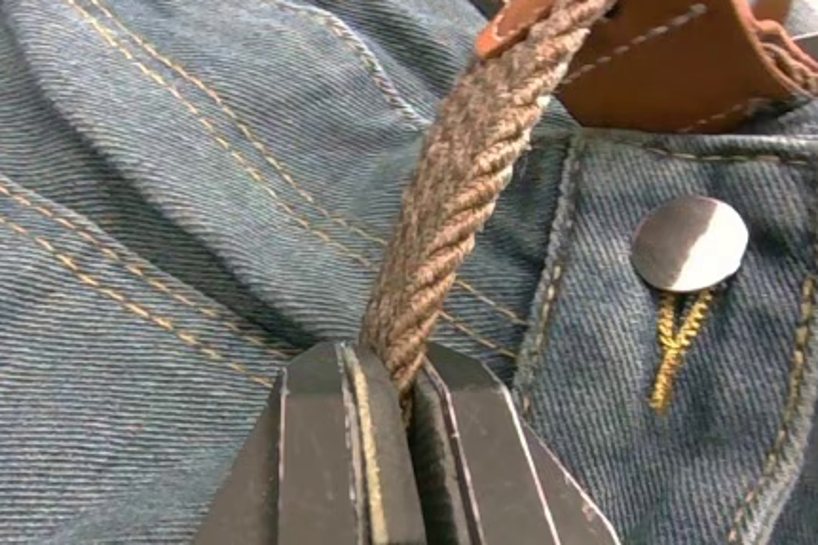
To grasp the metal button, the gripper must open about 1.6 cm.
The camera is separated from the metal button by 11.2 cm.
